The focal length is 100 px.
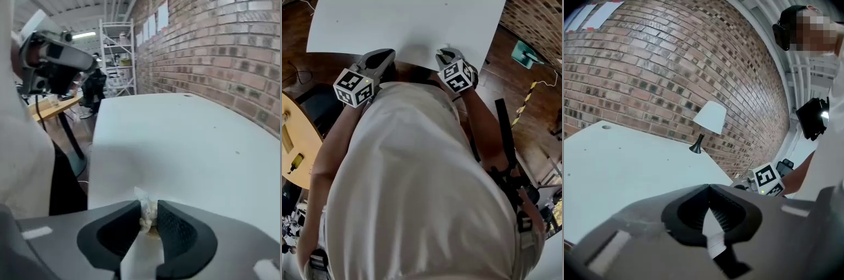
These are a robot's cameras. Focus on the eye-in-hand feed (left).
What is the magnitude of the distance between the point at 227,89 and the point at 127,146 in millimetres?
576

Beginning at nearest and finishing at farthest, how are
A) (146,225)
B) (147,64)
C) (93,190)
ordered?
(146,225)
(93,190)
(147,64)

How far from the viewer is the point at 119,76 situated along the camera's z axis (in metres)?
2.130

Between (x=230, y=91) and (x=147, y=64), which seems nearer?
(x=230, y=91)

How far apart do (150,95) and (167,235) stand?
629mm

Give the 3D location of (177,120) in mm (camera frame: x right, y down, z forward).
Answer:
(113, -60, 300)

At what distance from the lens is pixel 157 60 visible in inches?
41.59

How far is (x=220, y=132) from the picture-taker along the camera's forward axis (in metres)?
0.240

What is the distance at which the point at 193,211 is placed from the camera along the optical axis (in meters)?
0.065

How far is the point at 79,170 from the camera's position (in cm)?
115.2

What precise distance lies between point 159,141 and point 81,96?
0.994 meters

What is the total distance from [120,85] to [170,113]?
224.7 cm

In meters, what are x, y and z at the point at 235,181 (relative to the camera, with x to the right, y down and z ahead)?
(0.156, 0.065, 0.120)

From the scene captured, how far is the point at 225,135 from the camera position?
22.6 cm

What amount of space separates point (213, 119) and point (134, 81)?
2206 mm

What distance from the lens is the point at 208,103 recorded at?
0.482m

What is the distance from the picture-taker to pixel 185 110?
14.73 inches

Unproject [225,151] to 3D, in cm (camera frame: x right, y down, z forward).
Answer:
(18.2, 2.1, 17.8)

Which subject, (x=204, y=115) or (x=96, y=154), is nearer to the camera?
(x=96, y=154)

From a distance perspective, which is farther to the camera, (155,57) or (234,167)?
(155,57)

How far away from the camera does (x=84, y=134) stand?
1.836 m

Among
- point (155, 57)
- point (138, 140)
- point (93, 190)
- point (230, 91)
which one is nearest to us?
point (93, 190)

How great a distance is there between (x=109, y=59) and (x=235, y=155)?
8.497 feet
